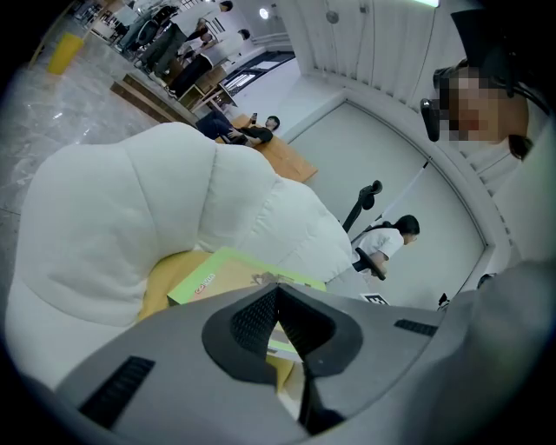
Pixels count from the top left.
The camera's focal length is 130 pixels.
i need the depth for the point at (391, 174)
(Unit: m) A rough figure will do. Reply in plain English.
The point at (391, 174) is at a depth of 1.3 m.
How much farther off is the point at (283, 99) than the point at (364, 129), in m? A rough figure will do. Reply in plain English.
In this image, the point at (283, 99) is behind the point at (364, 129) by roughly 0.4 m.
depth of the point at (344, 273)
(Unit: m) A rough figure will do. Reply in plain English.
The point at (344, 273) has a depth from the camera of 0.4 m.
